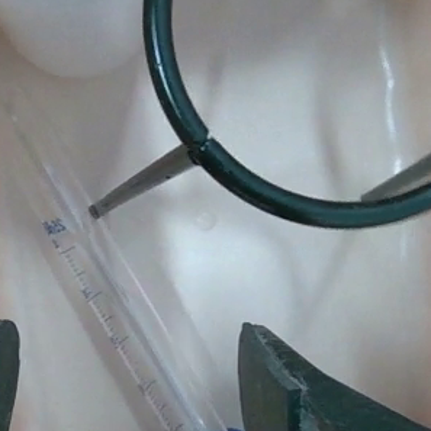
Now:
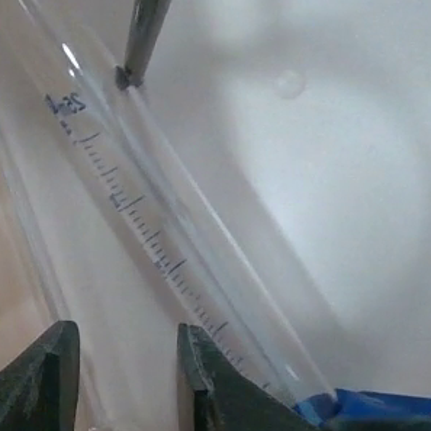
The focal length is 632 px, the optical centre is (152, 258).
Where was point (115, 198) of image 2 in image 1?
[85, 291]
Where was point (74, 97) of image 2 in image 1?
[59, 222]
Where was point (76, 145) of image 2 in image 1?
[60, 255]
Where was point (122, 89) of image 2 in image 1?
[95, 219]
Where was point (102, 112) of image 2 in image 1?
[79, 232]
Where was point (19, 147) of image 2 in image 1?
[17, 250]
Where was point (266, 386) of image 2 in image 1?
[181, 427]
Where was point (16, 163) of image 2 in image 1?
[13, 261]
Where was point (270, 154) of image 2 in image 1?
[190, 266]
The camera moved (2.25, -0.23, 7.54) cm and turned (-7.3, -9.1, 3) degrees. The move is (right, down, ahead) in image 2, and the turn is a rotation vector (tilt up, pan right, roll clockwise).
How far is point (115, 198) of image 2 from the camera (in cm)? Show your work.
Match in image 1: (85, 291)
Lens distortion: small
Corrected for the turn = (85, 291) rotated by (7.3, 9.1, -3) degrees = (185, 211)
Disparity in x = 185 - 115 = 70 px
Pixels from centre = 185 - 152 = 33 px
Depth = (focal length × move right - pixels from centre × move ahead) / disparity = (632 × 2.25 - 33 × 7.54) / 70 = (1422 - 248.82) / 70 = 1173.18 / 70 = 16.8 cm
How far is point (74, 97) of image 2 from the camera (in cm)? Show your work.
Match in image 1: (59, 222)
Lens distortion: small
Corrected for the turn = (59, 222) rotated by (7.3, 9.1, -3) degrees = (156, 143)
Disparity in x = 156 - 74 = 82 px
Pixels from centre = 156 - 152 = 4 px
Depth = (focal length × move right - pixels from centre × move ahead) / disparity = (632 × 2.25 - 4 × 7.54) / 82 = (1422 - 30.16) / 82 = 1391.84 / 82 = 17.0 cm
